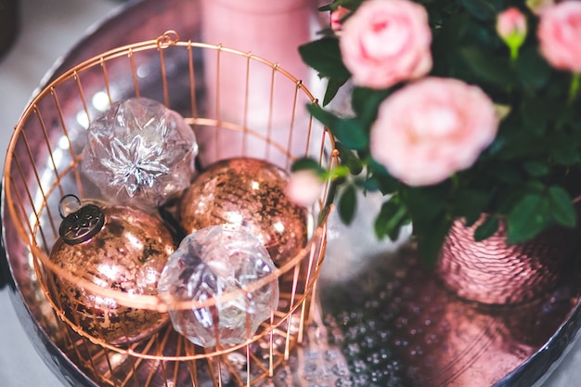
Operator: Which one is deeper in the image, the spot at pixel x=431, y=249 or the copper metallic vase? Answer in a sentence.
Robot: For the copper metallic vase versus the spot at pixel x=431, y=249, the deeper object is the copper metallic vase.
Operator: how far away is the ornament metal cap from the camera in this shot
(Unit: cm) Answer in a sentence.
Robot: The scene depth at the ornament metal cap is 65.6 cm.
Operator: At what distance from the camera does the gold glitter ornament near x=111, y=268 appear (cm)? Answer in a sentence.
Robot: The depth of the gold glitter ornament near x=111, y=268 is 64.8 cm.
